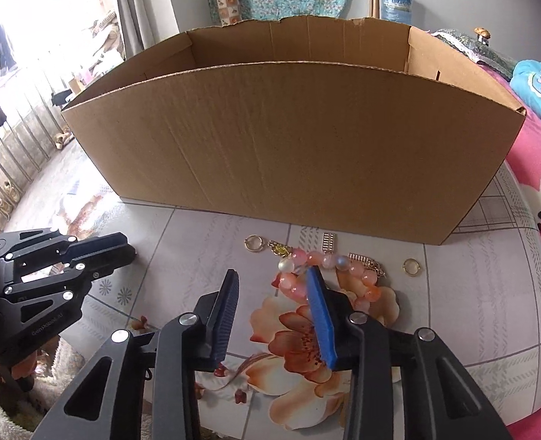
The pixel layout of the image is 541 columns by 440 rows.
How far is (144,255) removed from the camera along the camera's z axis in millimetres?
168

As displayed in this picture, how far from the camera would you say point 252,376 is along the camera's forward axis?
0.11 m

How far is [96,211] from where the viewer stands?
0.21 m

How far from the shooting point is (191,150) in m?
0.12

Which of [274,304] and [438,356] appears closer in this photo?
[438,356]

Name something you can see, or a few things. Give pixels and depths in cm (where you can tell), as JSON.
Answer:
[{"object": "open cardboard box", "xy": [293, 138], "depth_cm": 10.0}, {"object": "pink bead bracelet", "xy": [327, 271]}, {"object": "gold ring", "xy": [254, 242]}, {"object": "small ladder-like clasp", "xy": [328, 241], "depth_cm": 15.6}]

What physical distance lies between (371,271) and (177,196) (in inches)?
5.98

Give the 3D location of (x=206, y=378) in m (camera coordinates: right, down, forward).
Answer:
(-0.038, 0.094, 0.113)

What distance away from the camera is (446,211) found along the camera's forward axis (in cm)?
10.9

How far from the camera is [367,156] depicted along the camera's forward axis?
9.7cm

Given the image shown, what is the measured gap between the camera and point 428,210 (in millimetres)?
113

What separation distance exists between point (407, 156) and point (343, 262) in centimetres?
7.6

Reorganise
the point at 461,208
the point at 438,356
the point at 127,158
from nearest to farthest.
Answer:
the point at 438,356
the point at 461,208
the point at 127,158

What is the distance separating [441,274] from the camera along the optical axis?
0.414 ft

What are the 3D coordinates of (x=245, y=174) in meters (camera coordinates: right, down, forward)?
(-0.014, -0.026, 0.132)

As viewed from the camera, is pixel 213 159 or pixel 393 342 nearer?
pixel 393 342

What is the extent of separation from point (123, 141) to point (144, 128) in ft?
0.09

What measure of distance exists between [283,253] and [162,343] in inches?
4.10
